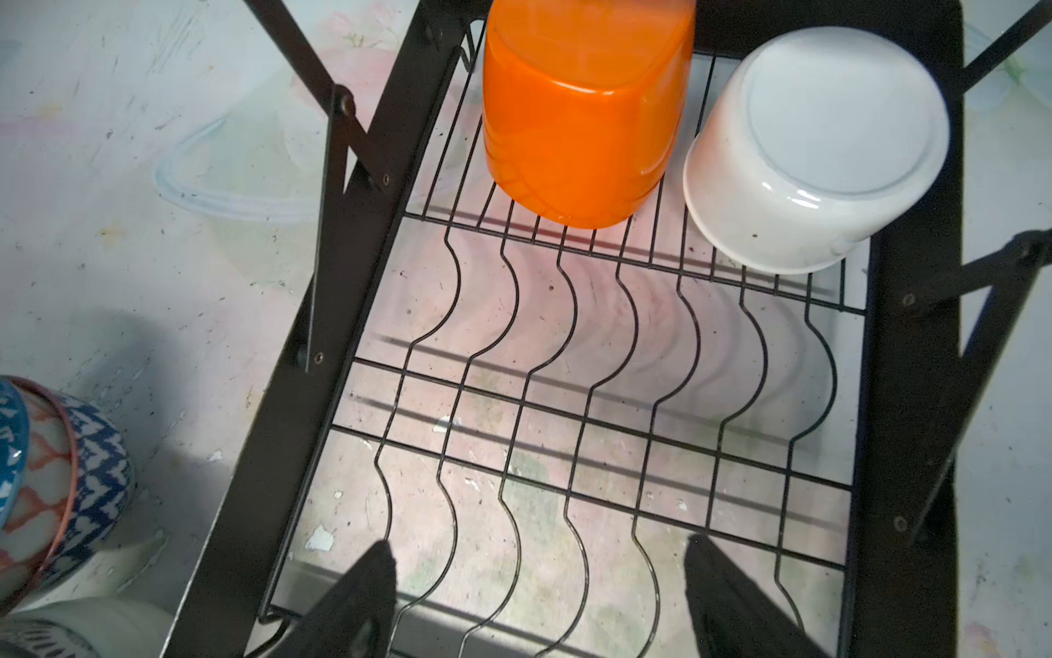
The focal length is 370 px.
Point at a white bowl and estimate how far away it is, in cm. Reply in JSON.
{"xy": [816, 154], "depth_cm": 16.7}
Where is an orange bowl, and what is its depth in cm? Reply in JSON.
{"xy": [586, 69], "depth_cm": 15.8}
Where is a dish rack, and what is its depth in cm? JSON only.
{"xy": [611, 393], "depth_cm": 21.8}
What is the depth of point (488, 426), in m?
0.22
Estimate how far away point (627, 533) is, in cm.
20.4
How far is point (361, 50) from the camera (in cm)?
30.6
